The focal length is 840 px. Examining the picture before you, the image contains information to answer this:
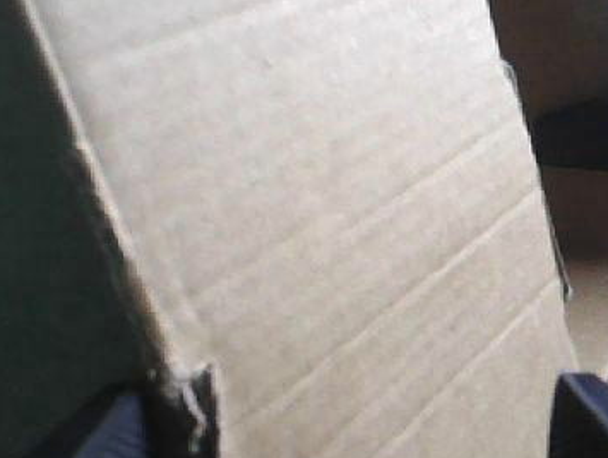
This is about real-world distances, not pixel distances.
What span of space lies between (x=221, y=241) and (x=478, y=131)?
79 millimetres

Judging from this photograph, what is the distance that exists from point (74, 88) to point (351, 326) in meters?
0.06

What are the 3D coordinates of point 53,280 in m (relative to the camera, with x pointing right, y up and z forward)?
(-0.035, -0.007, 0.121)

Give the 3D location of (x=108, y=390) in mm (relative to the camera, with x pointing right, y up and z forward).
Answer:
(-25, -21, 112)

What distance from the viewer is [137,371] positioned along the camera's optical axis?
4.60 inches

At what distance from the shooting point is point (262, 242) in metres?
0.13

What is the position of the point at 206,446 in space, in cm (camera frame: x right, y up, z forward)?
(-1.3, -3.0, 11.9)

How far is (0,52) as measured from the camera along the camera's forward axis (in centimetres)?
11.0

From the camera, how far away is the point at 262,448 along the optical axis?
5.02 inches

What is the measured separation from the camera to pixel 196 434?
118 mm

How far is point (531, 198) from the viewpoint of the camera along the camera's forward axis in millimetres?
197

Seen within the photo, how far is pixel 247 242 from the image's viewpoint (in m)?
0.13

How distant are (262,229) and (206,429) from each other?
0.03 metres

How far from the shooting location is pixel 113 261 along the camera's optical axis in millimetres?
112

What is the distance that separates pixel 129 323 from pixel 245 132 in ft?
0.11

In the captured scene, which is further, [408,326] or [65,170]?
[408,326]

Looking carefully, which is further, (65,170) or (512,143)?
(512,143)

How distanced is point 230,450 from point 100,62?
0.06m

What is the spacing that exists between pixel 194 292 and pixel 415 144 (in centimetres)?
6.2

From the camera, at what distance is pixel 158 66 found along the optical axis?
0.12 meters
